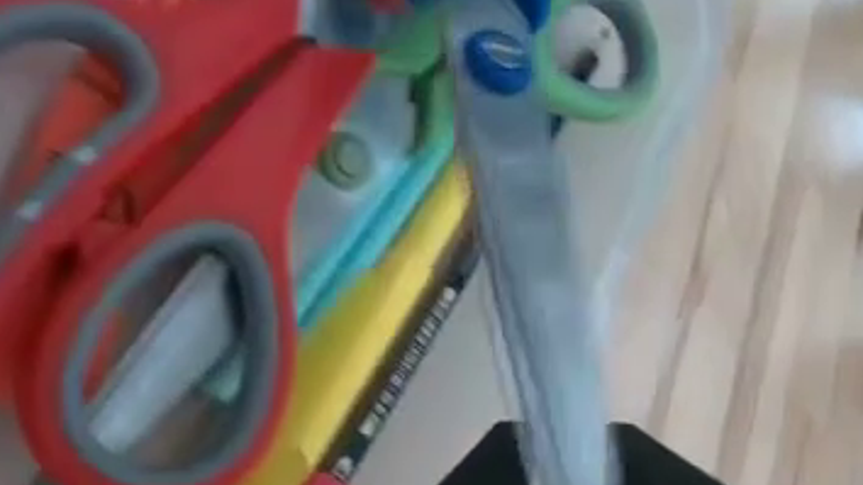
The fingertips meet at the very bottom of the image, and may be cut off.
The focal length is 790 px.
To line the gripper up with the yellow marker seen at [342, 352], it needs to move 40 mm left.
Projected onto the approach axis, the distance from the fingertips to the yellow marker seen at [342, 352] comes to 41 mm.
The end effector reaches the red-handled scissors seen at [213, 57] with its fingertips after moving 55 mm left, 53 mm up and 34 mm forward.
